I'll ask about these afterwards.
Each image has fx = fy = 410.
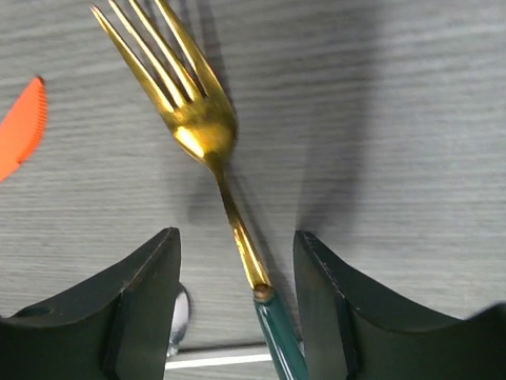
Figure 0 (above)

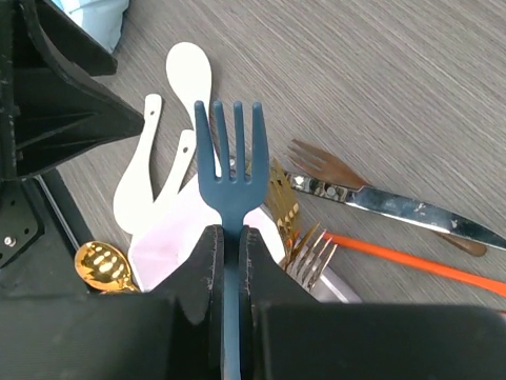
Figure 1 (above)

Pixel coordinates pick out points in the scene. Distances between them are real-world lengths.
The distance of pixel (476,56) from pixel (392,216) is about 0.144 metres.
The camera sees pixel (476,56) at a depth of 0.323 metres.
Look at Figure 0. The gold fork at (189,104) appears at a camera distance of 0.130 metres.
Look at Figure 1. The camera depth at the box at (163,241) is 0.312 metres.
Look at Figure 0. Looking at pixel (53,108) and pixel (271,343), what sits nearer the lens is pixel (53,108).
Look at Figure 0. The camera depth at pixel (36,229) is 0.177 metres.
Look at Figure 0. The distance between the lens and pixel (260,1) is 0.112 metres.
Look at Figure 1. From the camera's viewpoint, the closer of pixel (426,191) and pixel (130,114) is pixel (130,114).
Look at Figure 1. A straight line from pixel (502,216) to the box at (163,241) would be 0.245 metres long.
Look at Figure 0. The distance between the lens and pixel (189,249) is 0.165 metres.
